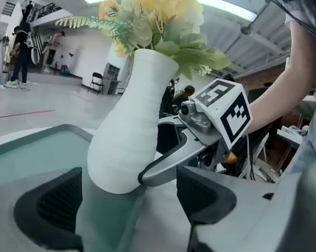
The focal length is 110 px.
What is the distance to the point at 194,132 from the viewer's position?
0.559ft

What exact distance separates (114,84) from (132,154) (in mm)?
5033

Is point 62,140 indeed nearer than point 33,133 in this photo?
No

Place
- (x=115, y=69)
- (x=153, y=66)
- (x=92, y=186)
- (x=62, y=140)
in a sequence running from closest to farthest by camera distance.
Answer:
(x=153, y=66)
(x=92, y=186)
(x=62, y=140)
(x=115, y=69)

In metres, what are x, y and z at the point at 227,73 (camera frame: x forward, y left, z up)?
(4.414, -3.149, 2.184)

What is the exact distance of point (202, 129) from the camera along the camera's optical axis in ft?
0.53

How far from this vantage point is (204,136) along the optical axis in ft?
0.52

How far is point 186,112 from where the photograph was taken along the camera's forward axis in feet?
0.65

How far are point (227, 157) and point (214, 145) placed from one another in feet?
0.13

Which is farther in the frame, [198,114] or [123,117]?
[198,114]

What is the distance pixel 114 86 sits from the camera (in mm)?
4447

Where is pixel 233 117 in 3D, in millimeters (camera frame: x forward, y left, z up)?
(143, -103, 10)

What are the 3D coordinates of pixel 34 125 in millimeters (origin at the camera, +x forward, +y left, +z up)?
(859, 1500, -35)

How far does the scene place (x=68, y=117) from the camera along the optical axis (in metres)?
1.47

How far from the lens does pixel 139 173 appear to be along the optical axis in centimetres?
13.7

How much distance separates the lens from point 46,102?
144.4cm

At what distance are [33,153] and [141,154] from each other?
0.20 metres

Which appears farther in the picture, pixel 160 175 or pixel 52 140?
pixel 52 140

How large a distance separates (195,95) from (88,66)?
16.676ft

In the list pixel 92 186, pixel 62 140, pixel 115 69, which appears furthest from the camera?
pixel 115 69

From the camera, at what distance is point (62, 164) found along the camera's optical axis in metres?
0.15

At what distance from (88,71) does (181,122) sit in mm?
5053

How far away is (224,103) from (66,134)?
319 mm
